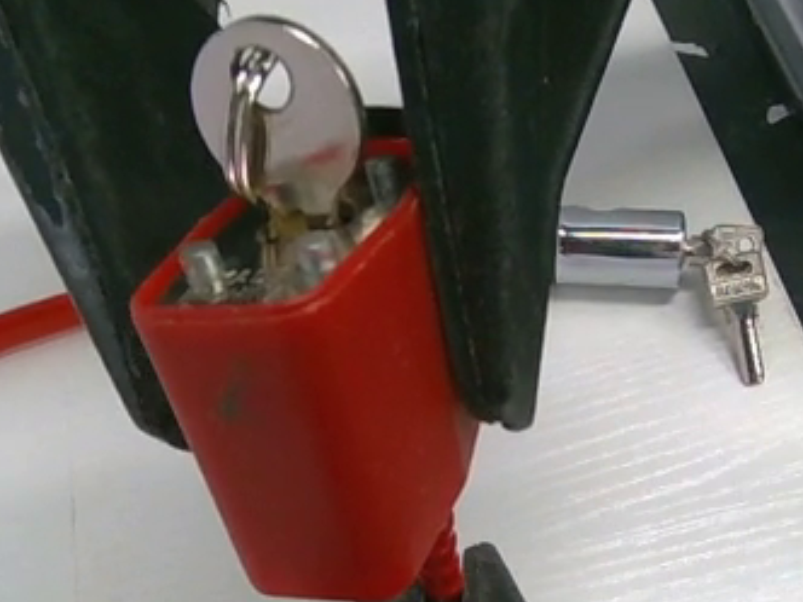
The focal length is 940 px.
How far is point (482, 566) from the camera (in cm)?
12.8
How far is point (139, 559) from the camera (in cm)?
28.8
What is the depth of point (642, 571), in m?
0.269
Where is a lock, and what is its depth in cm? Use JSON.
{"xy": [296, 346], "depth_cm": 7.2}
